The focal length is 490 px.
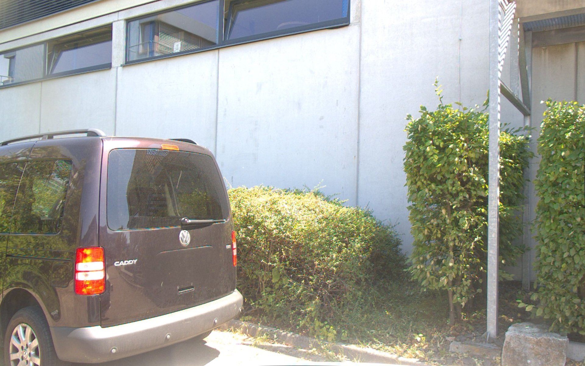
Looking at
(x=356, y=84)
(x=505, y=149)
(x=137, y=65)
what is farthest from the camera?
(x=137, y=65)

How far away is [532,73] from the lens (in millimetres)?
6059

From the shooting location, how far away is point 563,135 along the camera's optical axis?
390 cm

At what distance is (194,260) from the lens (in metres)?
3.82

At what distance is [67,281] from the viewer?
3.26m

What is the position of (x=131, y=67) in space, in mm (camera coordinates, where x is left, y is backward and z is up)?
(3455, -10225, 2229)

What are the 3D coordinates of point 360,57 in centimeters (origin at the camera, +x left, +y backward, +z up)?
(-96, -745, 176)

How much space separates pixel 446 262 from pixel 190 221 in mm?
2946

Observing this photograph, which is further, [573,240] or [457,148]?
[457,148]

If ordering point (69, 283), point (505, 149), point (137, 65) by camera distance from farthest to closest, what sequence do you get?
1. point (137, 65)
2. point (505, 149)
3. point (69, 283)

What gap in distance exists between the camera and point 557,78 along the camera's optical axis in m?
6.03

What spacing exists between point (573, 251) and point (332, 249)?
7.16ft

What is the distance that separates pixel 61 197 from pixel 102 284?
635 millimetres

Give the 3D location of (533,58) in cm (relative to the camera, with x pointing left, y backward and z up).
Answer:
(-288, -601, 142)

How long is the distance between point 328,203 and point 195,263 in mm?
3109

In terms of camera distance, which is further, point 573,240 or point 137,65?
point 137,65

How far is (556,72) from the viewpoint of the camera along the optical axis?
604cm

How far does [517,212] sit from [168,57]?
725cm

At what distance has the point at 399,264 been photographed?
20.5 feet

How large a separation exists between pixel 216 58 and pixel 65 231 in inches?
247

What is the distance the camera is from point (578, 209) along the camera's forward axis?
12.9 ft

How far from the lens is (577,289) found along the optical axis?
385 cm

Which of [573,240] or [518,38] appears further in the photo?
[518,38]
